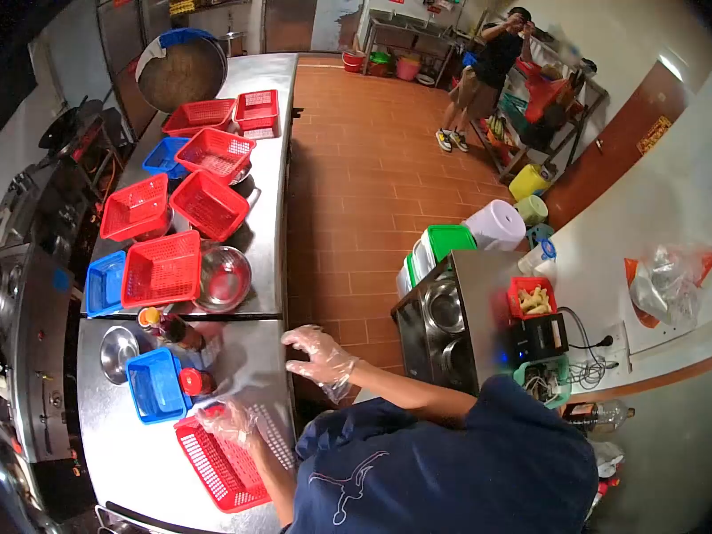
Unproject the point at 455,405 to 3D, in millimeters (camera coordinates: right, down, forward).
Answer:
(170, 239, 403)

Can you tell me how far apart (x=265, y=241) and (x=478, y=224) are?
1.03 meters

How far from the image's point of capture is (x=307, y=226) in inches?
71.70

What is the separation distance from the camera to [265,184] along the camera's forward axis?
0.92 meters

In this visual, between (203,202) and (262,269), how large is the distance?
0.32 m

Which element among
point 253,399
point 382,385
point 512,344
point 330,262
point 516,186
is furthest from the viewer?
point 516,186

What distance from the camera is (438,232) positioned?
1.23 metres

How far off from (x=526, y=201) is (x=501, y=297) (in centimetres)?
189.9

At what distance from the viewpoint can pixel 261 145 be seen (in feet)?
3.41

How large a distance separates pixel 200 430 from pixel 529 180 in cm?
304.6

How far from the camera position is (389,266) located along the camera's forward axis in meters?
1.85

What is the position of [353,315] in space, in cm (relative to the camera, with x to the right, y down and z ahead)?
(-1.8, 28.7, 159.7)

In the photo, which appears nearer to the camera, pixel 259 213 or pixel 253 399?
pixel 253 399

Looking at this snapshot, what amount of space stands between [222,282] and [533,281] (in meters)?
1.05

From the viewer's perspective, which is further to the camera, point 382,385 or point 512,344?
point 512,344

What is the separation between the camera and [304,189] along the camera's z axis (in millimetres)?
1965

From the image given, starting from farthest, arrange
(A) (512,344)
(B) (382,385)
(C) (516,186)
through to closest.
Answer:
1. (C) (516,186)
2. (A) (512,344)
3. (B) (382,385)

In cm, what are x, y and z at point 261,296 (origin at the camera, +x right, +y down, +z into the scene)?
(-26.2, 8.1, 72.6)

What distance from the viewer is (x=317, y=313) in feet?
5.23

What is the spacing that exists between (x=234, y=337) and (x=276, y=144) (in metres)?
0.78

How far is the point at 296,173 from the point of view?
6.695ft

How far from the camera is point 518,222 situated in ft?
4.13
